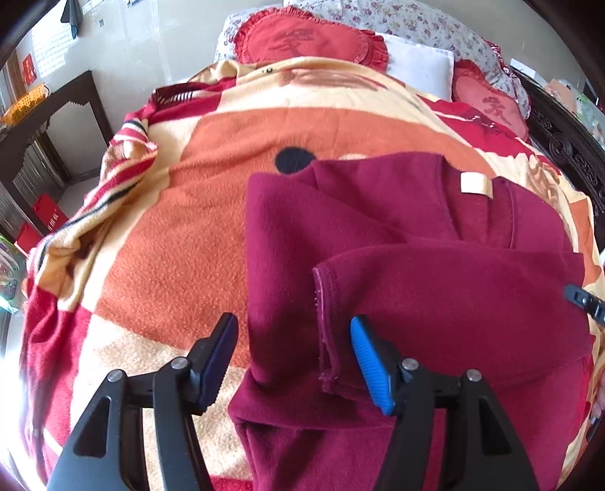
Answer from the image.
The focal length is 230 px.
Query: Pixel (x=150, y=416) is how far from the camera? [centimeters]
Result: approx. 9.8 cm
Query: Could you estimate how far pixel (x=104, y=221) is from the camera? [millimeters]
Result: approx. 159 mm
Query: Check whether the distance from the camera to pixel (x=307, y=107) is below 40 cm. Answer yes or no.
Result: yes
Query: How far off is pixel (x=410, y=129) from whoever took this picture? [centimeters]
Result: approx. 18.8 cm
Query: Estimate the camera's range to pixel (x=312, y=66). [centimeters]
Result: approx. 26.9 cm
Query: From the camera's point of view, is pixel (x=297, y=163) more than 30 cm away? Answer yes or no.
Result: no
